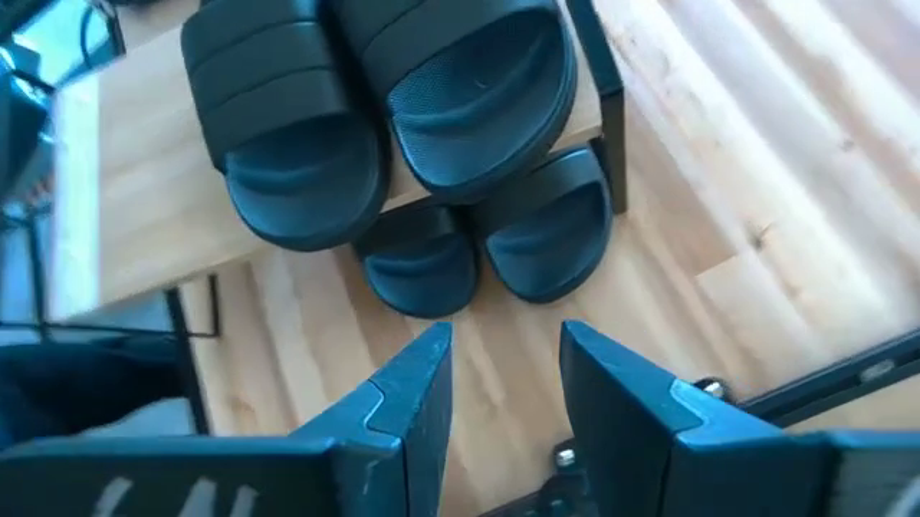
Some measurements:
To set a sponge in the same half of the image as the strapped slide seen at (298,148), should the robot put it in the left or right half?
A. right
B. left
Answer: B. left
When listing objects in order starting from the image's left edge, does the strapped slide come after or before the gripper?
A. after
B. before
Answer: B. before
